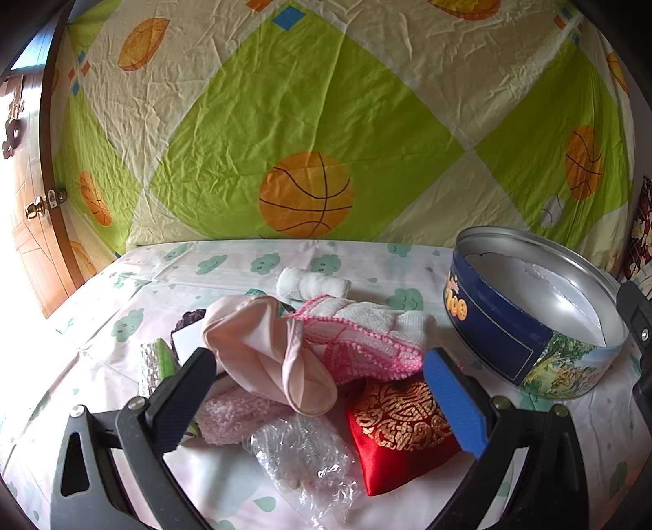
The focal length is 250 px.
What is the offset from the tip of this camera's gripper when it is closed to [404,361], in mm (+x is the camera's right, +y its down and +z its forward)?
(56, 19, 17)

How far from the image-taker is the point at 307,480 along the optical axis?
0.362 ft

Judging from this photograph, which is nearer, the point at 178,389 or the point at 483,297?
the point at 178,389

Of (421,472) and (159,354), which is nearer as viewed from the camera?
(421,472)

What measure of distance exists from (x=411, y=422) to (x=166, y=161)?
489mm

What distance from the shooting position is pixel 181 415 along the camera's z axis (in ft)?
0.233

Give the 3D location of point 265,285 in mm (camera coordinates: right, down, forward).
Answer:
(-69, 9, 323)

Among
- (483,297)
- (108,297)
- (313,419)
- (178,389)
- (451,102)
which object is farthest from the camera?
(108,297)

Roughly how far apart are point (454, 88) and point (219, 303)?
1.292 feet

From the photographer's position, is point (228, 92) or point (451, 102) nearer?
point (451, 102)

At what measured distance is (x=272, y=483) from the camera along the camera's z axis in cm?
11.6

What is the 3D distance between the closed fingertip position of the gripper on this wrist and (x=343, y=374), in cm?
3.8

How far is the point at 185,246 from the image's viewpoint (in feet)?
1.502

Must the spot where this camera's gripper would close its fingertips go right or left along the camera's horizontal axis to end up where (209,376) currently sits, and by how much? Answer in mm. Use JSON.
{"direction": "left", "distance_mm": 48}

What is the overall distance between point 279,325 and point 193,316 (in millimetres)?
112

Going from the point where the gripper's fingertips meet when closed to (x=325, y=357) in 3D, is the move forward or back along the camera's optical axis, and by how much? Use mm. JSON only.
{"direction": "forward", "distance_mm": 24}

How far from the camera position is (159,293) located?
1.025ft

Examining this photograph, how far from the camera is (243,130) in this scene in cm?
31.0

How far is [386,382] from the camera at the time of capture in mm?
148

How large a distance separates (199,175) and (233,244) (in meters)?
0.142

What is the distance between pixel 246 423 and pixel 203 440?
0.154 feet

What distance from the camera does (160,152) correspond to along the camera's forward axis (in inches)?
13.27

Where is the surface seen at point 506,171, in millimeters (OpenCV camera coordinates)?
(317, -180, 302)

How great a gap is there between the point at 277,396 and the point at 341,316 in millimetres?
79

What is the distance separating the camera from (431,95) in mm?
249

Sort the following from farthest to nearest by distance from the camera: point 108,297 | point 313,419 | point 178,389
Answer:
point 108,297, point 313,419, point 178,389

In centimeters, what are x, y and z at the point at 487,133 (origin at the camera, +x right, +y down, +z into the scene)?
(25.5, -22.0, 26.4)
